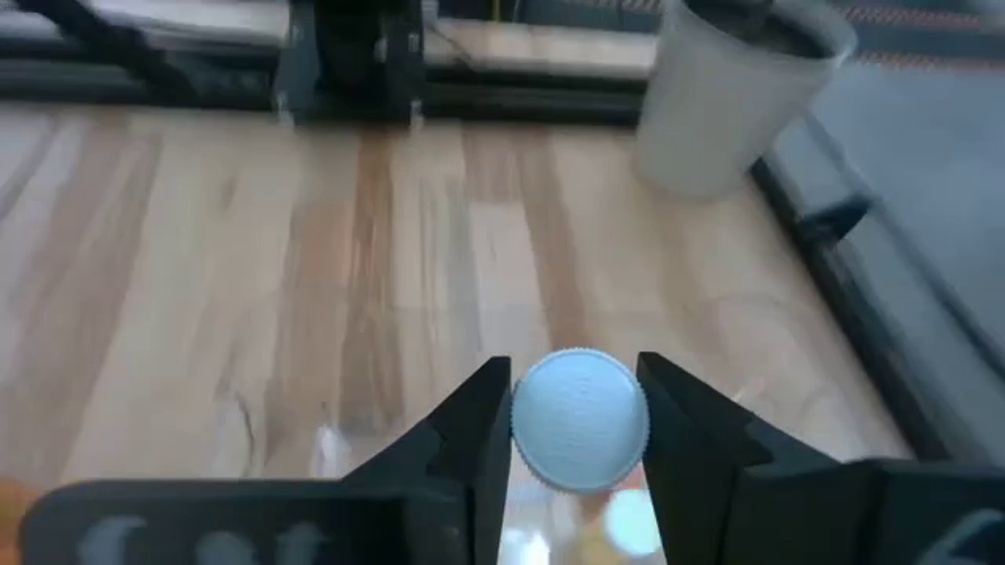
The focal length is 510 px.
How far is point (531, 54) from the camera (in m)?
0.562
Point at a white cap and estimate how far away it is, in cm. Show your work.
Position in the image: (581, 413)
Edges: (580, 349), (580, 492)
Size in the image = 492 − 349 = 143 px
Real size ≈ 2.5 cm
Depth = focal length × real size ÷ size in the image = 510 × 2.5 ÷ 143 = 8.9 cm
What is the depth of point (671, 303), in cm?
39.4
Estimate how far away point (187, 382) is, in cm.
29.3
